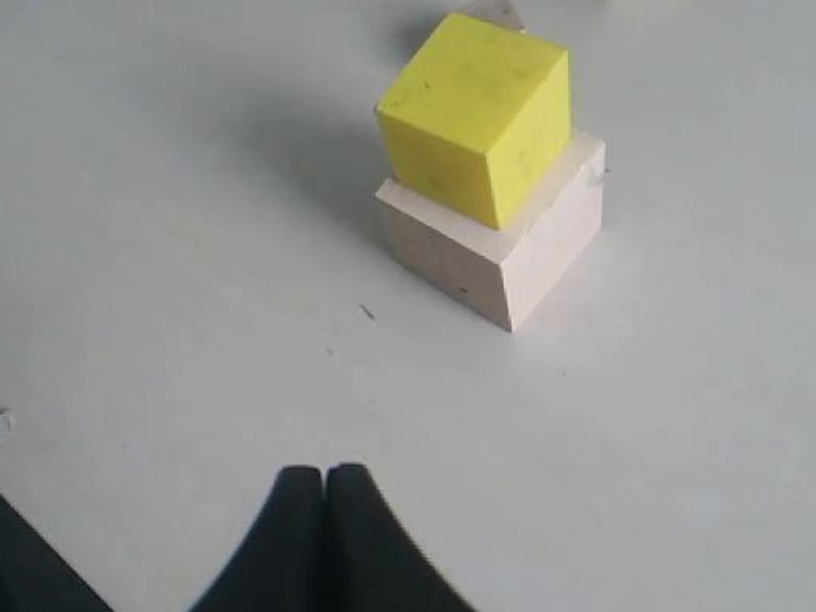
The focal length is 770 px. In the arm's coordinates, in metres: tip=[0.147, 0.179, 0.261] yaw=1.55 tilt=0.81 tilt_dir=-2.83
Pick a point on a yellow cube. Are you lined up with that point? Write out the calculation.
Yellow cube: pixel (476, 115)
Spot straight below the gripper: (495, 601)
Gap right in the picture ≈ 0.018 m (measured in the arm's xy plane; from this camera angle, the point appears left of the landing spot)
Gap up in the picture ≈ 0.184 m
Picture right, in the arm's axes = (cos(yaw), sin(yaw)) = (cos(1.55), sin(1.55)) = (0.021, 1.000)
Picture up, in the arm's axes = (-sin(yaw), cos(yaw)) = (-1.000, 0.021)
Move = gap right × picture right + gap up × picture up = 0.018 × (0.021, 1.000) + 0.184 × (-1.000, 0.021) = (-0.184, 0.022) m
Target = tip + move = (0.147, 0.179) + (-0.184, 0.022) = (-0.037, 0.201) m
Distance to move = √((-0.184)² + 0.022²) = 0.185 m
Lined up (within 0.02 m)? 0.185 ≥ 0.02, so no
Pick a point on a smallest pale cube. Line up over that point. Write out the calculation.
Smallest pale cube: pixel (499, 272)
Spot straight below the gripper: (495, 601)
Gap right in the picture ≈ 0.019 m
Gap up in the picture ≈ 0.142 m
Picture right, in the arm's axes = (cos(yaw), sin(yaw)) = (cos(1.55), sin(1.55)) = (0.021, 1.000)
Picture up, in the arm's axes = (-sin(yaw), cos(yaw)) = (-1.000, 0.021)
Move = gap right × picture right + gap up × picture up = 0.019 × (0.021, 1.000) + 0.142 × (-1.000, 0.021) = (-0.142, 0.022) m
Target = tip + move = (0.147, 0.179) + (-0.142, 0.022) = (0.005, 0.201) m
Distance to move = √((-0.142)² + 0.022²) = 0.144 m
Lined up already (within 0.02 m)? 0.144 ≥ 0.02, so no
